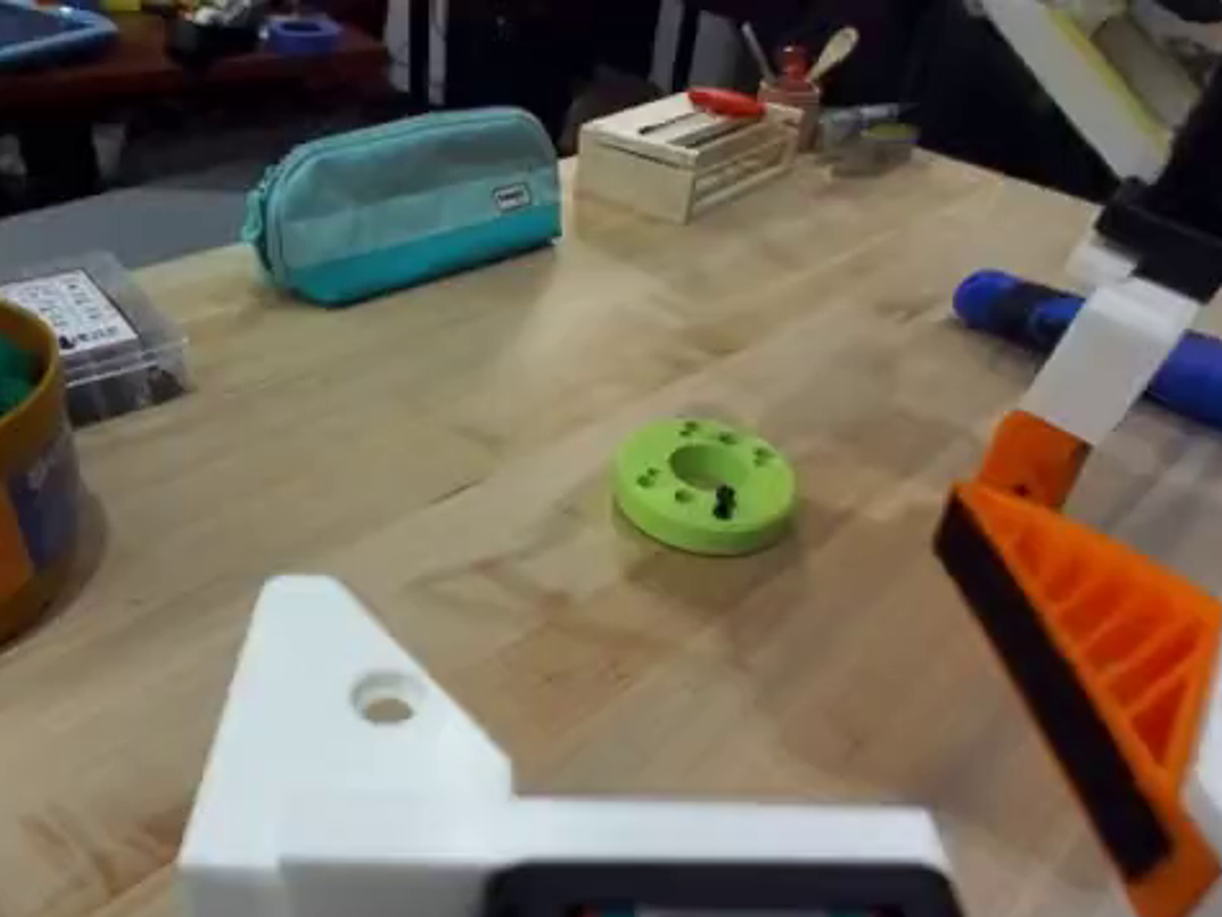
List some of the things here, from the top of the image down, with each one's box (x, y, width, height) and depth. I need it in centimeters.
- red handled tool: [688, 87, 77, 31], 80.8 cm
- wooden box: [578, 92, 220, 131], 73.3 cm
- teal pencil case: [244, 108, 318, 198], 58.2 cm
- green plastic ring: [614, 419, 182, 136], 46.7 cm

